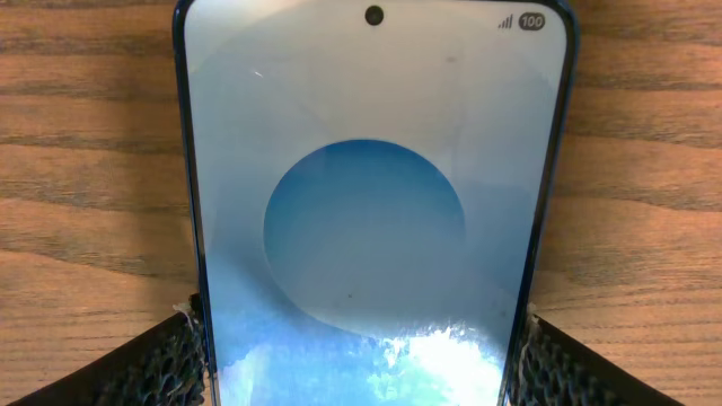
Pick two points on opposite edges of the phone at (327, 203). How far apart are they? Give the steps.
True size ~ 7.4 cm
Opposite edges: (192, 203), (545, 203)
Size in pixels = 545 - 192 = 353 px
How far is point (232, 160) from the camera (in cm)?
7.4
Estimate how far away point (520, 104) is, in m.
0.069
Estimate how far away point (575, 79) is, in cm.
7.6
